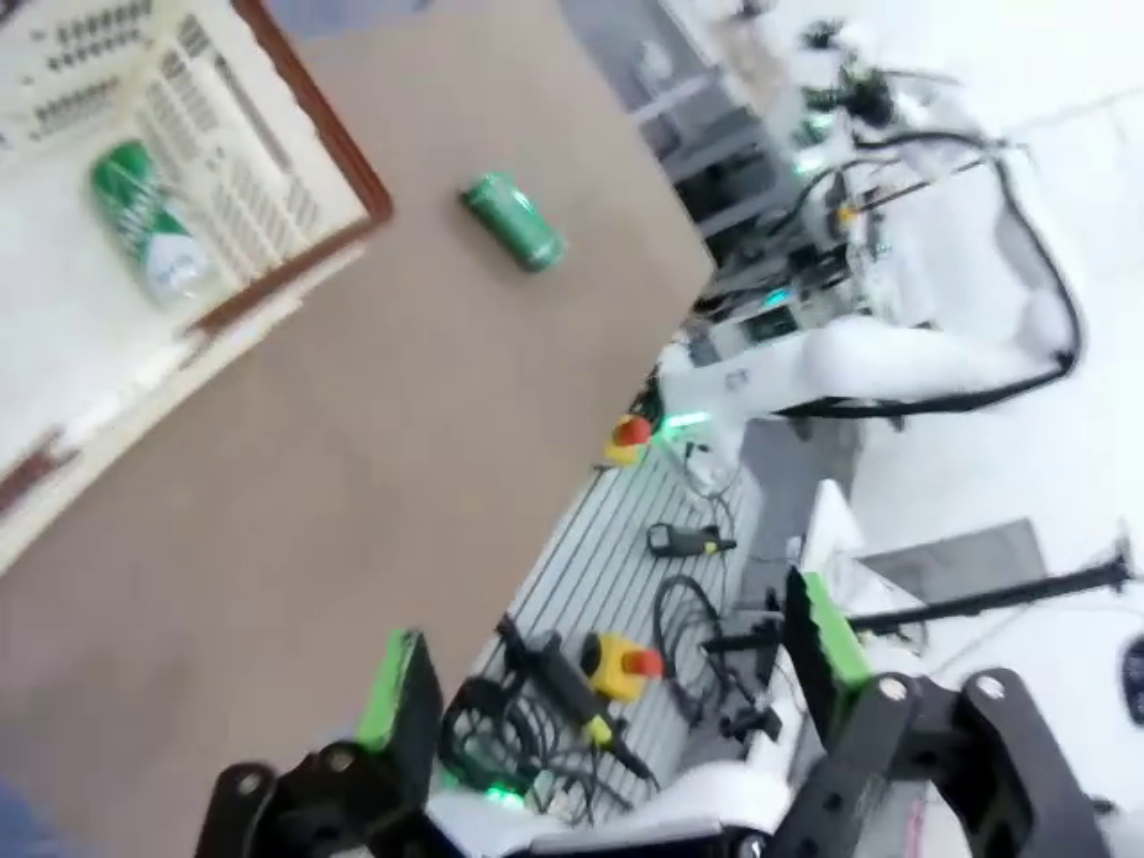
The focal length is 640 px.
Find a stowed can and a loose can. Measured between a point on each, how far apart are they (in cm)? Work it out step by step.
Stowed can: at (147, 217), depth ≈ 37.4 cm
Loose can: at (513, 220), depth ≈ 68.8 cm
Difference in the image plane ≈ 25.7 cm
Depth difference = 68.8 - 37.4 = 31.4 cm
Distance = sqrt(difference in the image plane^2 + depth difference^2) = sqrt(25.7^2 + 31.4^2) = 40.6 cm
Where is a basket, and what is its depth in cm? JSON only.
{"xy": [295, 134], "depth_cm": 33.0}
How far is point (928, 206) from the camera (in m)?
3.14
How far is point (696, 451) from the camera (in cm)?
113.7
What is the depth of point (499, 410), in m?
0.67
